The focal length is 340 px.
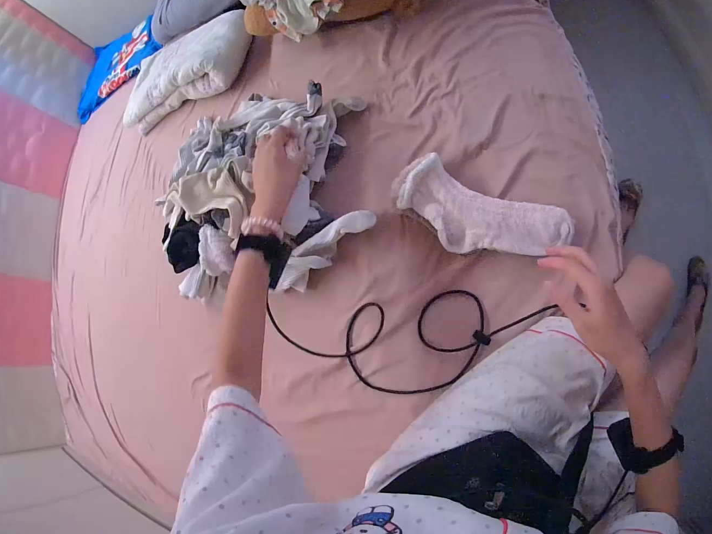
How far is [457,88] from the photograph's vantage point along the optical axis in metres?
0.526

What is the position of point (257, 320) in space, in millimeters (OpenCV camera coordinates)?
(-120, 65, 394)

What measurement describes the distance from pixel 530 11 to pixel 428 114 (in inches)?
15.17

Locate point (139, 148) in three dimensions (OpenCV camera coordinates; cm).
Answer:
(-65.4, -34.1, 79.8)

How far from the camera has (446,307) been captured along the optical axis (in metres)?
0.496

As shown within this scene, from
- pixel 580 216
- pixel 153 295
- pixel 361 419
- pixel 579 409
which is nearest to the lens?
pixel 579 409

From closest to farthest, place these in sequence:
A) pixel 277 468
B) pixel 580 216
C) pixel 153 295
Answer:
1. pixel 277 468
2. pixel 580 216
3. pixel 153 295

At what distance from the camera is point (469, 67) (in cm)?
52.6

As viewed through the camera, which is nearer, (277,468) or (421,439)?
(277,468)

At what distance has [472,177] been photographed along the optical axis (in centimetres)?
49.6

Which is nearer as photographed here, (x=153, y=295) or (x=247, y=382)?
(x=247, y=382)

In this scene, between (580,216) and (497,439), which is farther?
(580,216)

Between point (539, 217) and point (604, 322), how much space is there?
22.0 centimetres

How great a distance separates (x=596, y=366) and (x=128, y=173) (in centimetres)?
116.3

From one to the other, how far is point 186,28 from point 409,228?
87.8 centimetres

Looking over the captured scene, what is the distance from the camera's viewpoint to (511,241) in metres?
0.454

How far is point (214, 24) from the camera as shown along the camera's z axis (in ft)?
2.130

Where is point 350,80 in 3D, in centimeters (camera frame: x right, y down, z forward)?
(-1.8, -37.5, 60.3)

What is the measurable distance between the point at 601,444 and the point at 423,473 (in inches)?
10.18

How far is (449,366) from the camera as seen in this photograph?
0.484 metres

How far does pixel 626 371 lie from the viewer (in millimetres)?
245

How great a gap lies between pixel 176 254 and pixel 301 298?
256mm

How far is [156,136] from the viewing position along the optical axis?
2.554 ft
